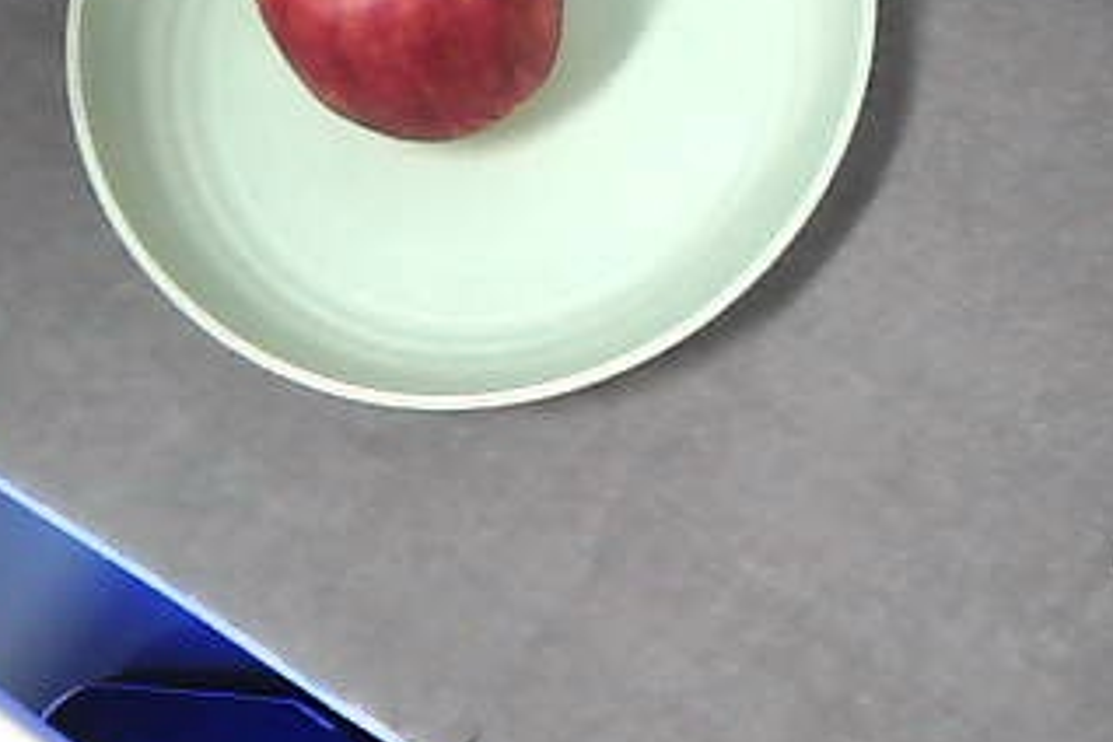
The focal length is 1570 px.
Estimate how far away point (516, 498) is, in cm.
38.9
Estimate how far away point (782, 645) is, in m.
0.38
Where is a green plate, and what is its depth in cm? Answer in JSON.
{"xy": [512, 264], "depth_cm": 39.4}
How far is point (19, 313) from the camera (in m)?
0.41
